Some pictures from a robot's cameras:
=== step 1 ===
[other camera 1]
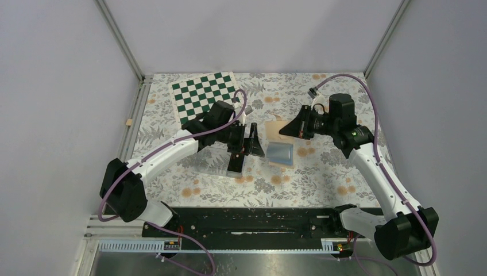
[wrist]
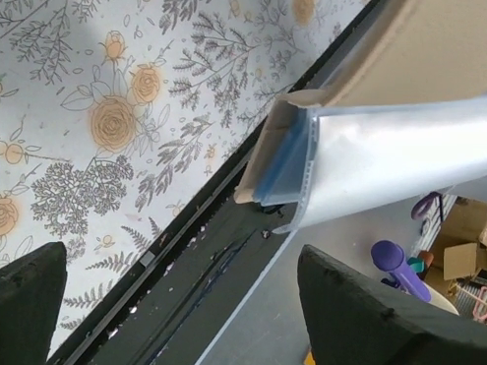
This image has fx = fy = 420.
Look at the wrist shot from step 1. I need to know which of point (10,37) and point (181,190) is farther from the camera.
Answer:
Point (181,190)
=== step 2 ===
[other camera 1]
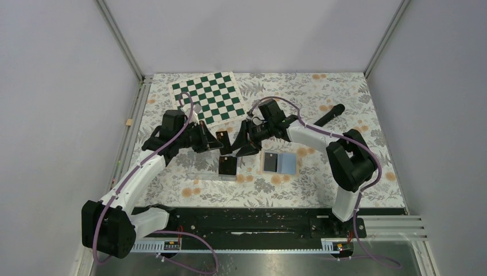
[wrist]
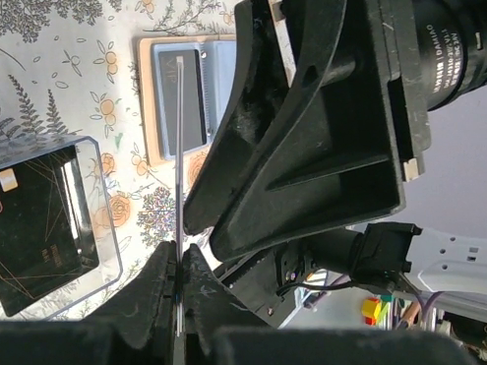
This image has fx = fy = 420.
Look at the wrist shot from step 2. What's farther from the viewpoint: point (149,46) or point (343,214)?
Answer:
Point (149,46)
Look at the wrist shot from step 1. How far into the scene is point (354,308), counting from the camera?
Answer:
~0.101 metres
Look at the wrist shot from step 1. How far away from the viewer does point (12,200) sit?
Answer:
~0.260 metres
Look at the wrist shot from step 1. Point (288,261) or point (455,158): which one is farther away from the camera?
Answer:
Point (288,261)
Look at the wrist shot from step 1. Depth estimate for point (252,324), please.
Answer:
~0.506 metres
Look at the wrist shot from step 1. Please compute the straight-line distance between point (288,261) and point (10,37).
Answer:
~0.403 metres
